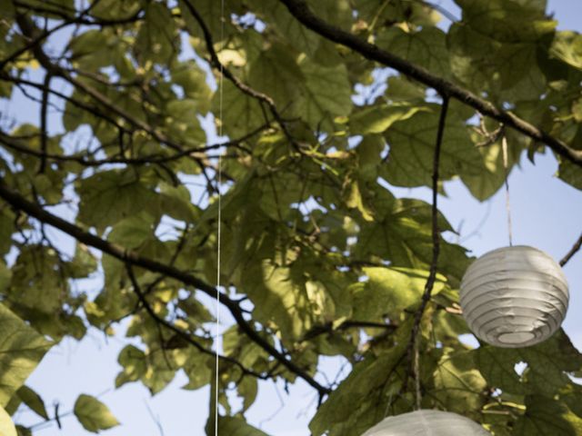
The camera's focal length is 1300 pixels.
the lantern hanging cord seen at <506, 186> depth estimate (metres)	2.552
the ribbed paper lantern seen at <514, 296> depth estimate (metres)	2.355
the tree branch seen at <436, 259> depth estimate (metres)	2.359
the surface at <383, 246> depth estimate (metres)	2.889
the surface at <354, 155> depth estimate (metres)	2.866
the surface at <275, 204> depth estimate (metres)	3.099
